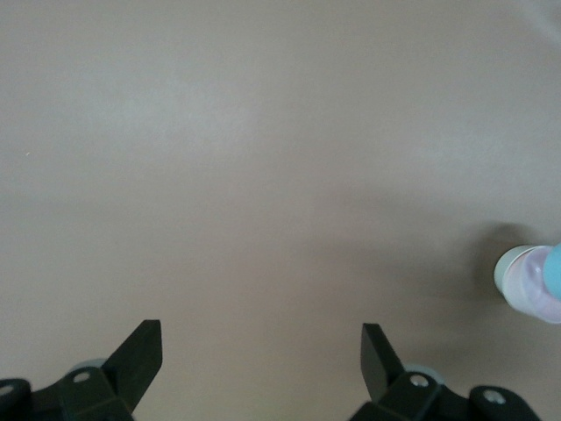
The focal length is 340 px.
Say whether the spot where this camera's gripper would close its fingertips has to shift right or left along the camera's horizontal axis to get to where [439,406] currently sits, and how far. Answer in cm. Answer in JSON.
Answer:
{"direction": "right", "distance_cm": 5.6}

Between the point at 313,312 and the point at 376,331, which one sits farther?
the point at 313,312

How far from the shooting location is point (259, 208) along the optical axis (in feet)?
1.929

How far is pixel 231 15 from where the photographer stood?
53.5 cm

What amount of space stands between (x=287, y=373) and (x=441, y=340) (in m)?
0.293

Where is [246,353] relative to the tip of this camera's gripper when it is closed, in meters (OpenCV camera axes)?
(-0.058, 0.200, 0.471)

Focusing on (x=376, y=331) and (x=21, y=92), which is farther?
(x=21, y=92)

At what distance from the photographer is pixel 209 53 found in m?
0.545

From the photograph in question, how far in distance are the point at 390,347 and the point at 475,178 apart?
0.543 meters

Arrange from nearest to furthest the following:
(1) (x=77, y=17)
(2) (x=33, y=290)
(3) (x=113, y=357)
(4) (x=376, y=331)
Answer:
1. (3) (x=113, y=357)
2. (4) (x=376, y=331)
3. (1) (x=77, y=17)
4. (2) (x=33, y=290)

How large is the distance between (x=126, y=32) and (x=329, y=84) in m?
0.336

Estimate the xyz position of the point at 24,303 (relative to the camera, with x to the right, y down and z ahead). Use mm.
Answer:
(-480, 166, 623)

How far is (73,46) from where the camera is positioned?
54.5 centimetres

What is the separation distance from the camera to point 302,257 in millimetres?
602

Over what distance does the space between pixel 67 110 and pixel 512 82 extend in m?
0.734

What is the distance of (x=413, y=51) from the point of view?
542 millimetres

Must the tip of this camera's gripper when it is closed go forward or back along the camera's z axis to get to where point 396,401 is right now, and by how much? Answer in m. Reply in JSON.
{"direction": "back", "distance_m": 0.066}

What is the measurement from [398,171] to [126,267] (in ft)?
1.663

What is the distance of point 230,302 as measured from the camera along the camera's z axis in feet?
2.029

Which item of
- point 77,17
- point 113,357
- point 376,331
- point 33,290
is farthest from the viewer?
point 33,290

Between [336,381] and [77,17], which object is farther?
[336,381]

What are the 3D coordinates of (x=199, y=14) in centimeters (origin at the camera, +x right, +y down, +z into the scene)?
(-13.3, -31.7, 53.5)

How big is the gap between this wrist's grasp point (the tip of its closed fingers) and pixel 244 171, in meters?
0.438

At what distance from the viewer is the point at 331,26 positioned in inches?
21.13

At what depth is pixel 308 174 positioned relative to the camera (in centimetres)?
57.8

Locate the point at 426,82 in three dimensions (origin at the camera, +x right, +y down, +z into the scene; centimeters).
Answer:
(23.3, -21.5, 55.0)

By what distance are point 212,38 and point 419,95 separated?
34.8cm
